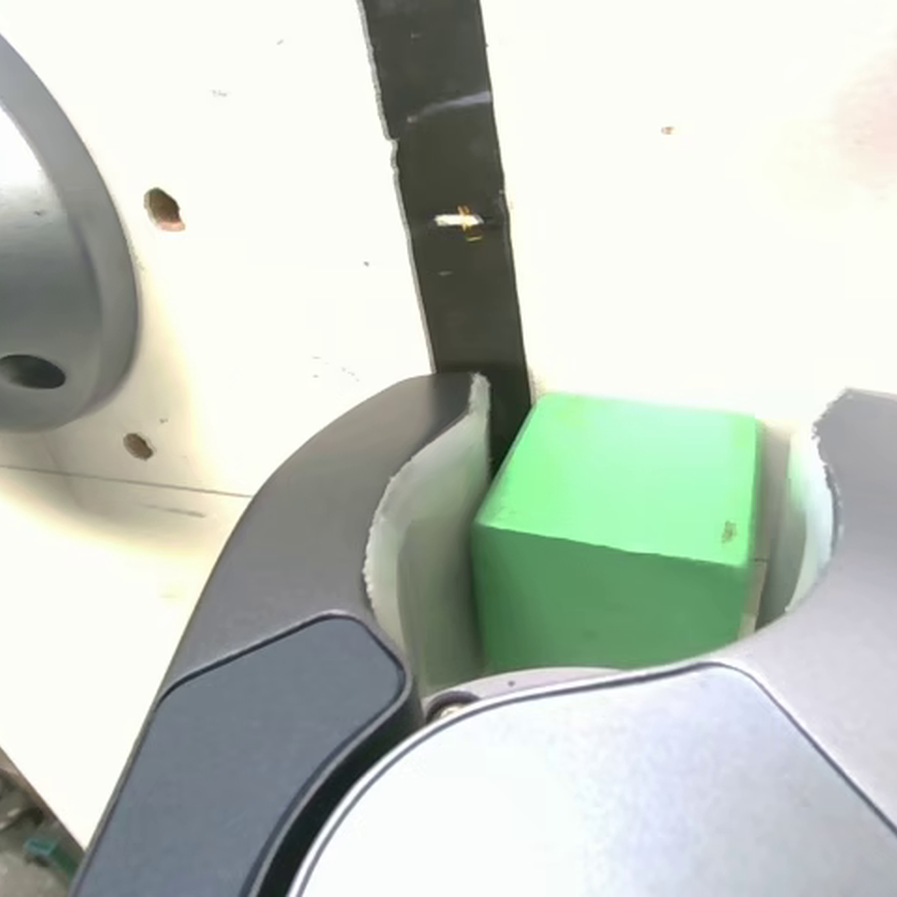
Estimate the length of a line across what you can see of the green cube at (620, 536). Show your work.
True size ≈ 3.9 cm
Edge pixels: (473, 529), (753, 543)
Size in pixels = √((753 − 473)² + (543 − 529)²) = 280 px
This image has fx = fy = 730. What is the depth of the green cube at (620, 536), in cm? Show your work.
Depth = focal length × true size / size in pixels = 730 × 3.9 / 280 = 10.2 cm
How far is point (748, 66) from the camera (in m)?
0.098
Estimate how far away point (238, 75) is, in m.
0.123
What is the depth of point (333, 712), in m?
0.065
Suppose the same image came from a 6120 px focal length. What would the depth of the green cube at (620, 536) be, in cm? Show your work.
Depth = focal length × true size / size in pixels = 6120 × 3.9 / 280 = 85.2 cm
